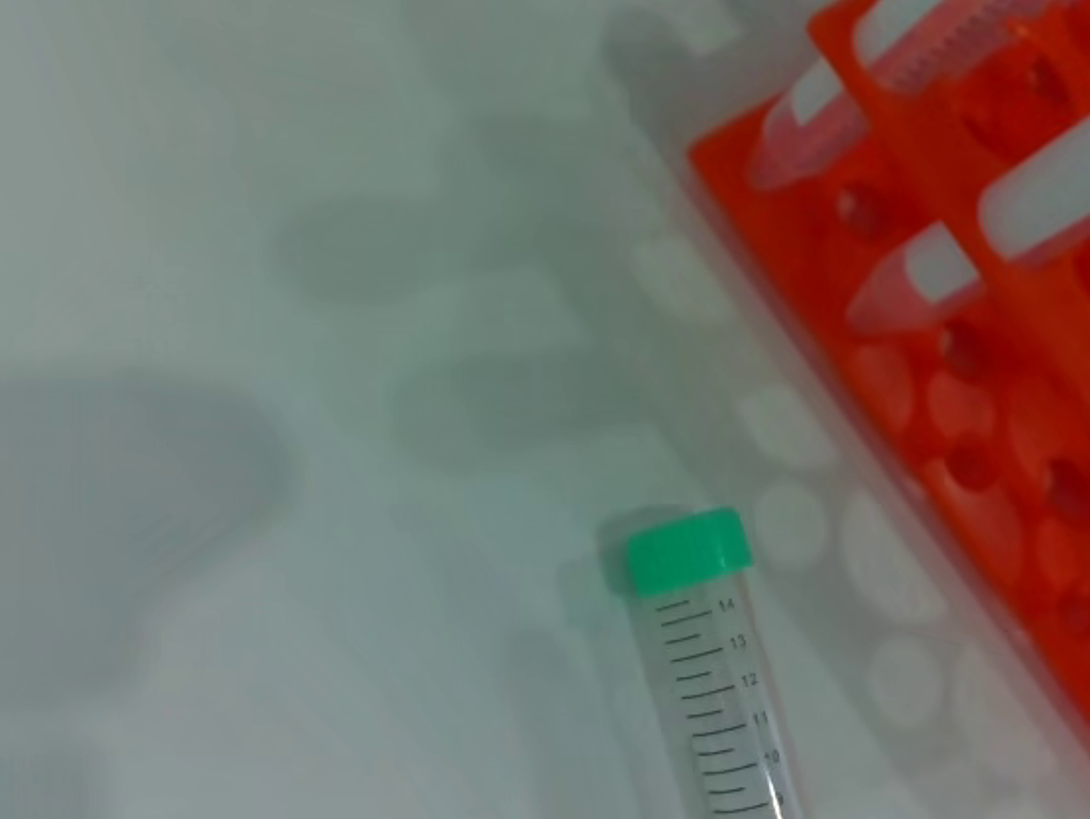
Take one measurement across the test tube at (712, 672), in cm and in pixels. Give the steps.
Physical size ≈ 1.9 cm
Edges: (652, 685), (764, 662)
Apparent size = √((764 − 652)² + (685 − 662)²) = 114 px
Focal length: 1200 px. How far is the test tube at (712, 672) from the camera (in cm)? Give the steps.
Depth = focal length × physical size ÷ apparent size = 1200 × 1.9 ÷ 114 = 20.0 cm
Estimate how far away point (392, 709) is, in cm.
18.4
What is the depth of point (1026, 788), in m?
0.23
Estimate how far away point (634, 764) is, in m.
0.20
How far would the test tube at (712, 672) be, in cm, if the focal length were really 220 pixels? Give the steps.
Depth = focal length × physical size ÷ apparent size = 220 × 1.9 ÷ 114 = 3.7 cm
